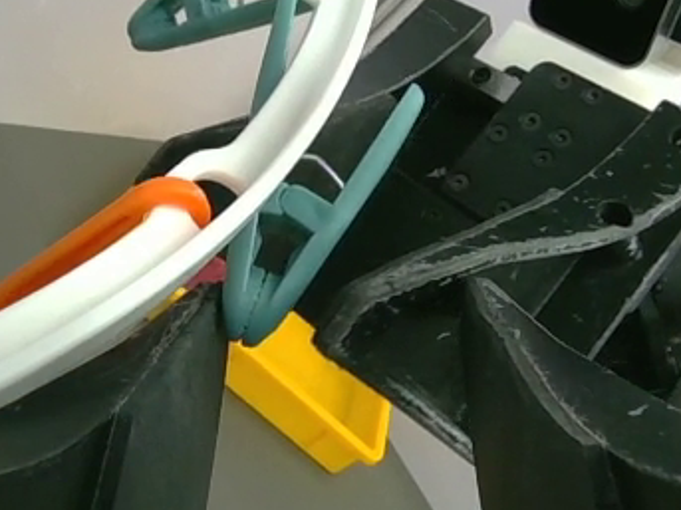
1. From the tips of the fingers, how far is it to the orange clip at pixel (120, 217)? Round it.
approx. 5 centimetres
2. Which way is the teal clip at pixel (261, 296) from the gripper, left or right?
left
